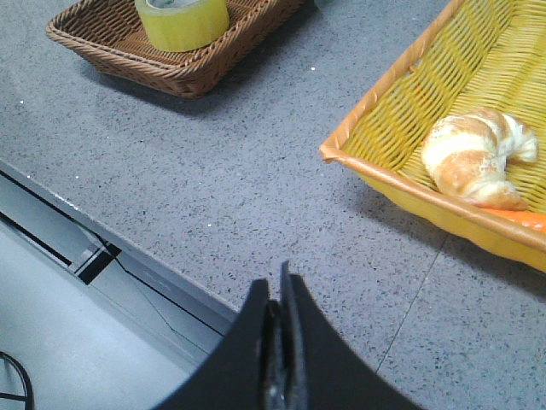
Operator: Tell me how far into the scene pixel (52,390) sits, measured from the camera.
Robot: From the viewpoint of this photo, pixel (52,390) is 1053 mm away.
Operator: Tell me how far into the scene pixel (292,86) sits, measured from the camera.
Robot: From the viewpoint of this photo, pixel (292,86) is 481 mm away.
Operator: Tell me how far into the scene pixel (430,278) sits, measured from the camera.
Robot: From the viewpoint of this photo, pixel (430,278) is 314 mm away.
